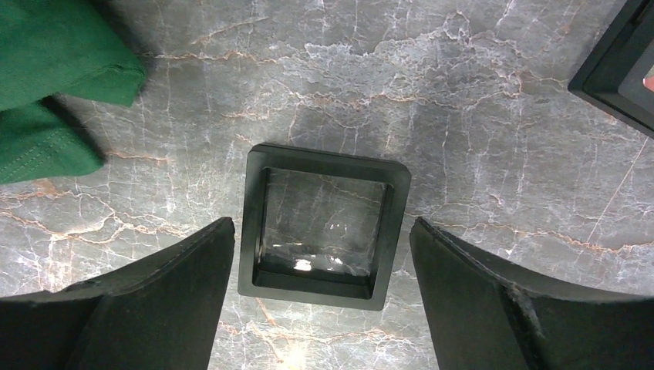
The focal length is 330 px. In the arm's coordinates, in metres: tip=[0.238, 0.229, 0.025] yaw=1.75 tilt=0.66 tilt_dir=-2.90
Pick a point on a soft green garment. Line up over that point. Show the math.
Soft green garment: pixel (64, 55)
Spot straight below the gripper: (323, 212)
Gap right in the picture ≈ -0.093 m
Gap up in the picture ≈ 0.069 m
Picture right, in the arm's axes = (cos(yaw), sin(yaw)) = (cos(1.75), sin(1.75)) = (-0.178, 0.984)
Picture up, in the arm's axes = (-sin(yaw), cos(yaw)) = (-0.984, -0.178)
Move = gap right · picture right + gap up · picture up = -0.093 · (-0.178, 0.984) + 0.069 · (-0.984, -0.178) = (-0.051, -0.104) m
Goal = tip + move = (0.238, 0.229) + (-0.051, -0.104) = (0.187, 0.125) m
Length of the move = √((-0.051)² + (-0.104)²) = 0.116 m
Lined up before the move (within 0.02 m)? 0.116 ≥ 0.02, so no
